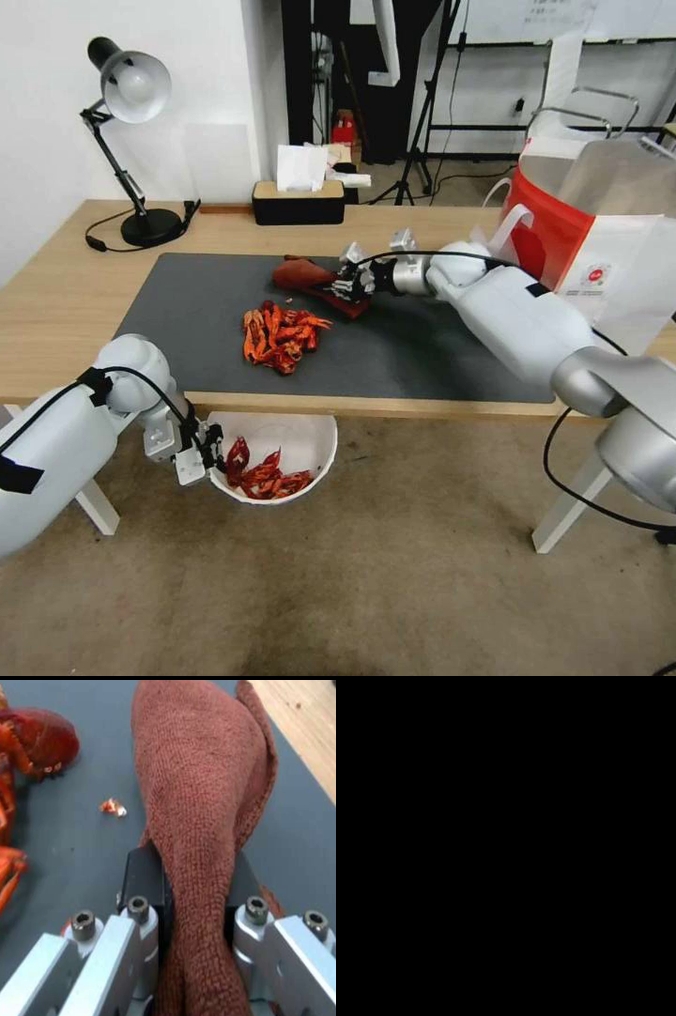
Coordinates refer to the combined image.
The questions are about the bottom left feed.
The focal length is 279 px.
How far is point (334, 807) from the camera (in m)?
0.22
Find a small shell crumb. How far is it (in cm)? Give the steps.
Position in the image: (113, 808)
Opposite edges: (102, 803), (127, 812)
Apparent span = sqrt((127 - 102)^2 + (812 - 803)^2) = 27 px
Physical span ≈ 1.6 cm
Distance = focal length * physical span / apparent span = 279 * 1.6 / 27 = 16.5 cm
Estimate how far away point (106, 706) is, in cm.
22.1
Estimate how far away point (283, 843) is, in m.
0.19
